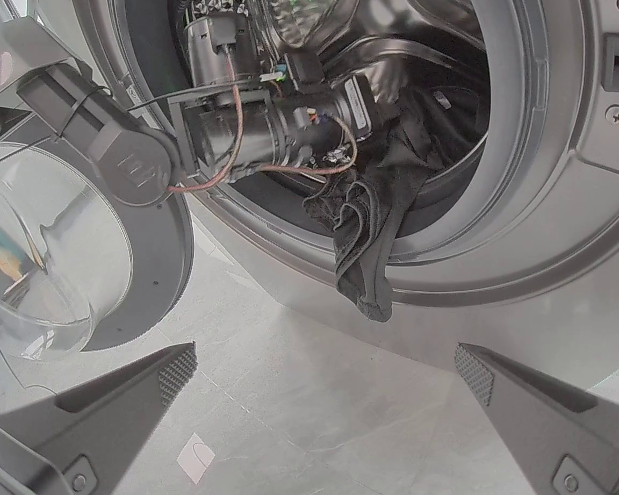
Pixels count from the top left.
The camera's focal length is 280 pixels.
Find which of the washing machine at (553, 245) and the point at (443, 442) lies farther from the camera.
point at (443, 442)
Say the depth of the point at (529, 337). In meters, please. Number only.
0.209
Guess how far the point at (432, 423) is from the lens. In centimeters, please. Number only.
38.2
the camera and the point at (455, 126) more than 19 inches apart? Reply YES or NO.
NO
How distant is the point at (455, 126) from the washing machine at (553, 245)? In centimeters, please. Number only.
18.3
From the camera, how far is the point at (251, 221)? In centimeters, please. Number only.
34.3
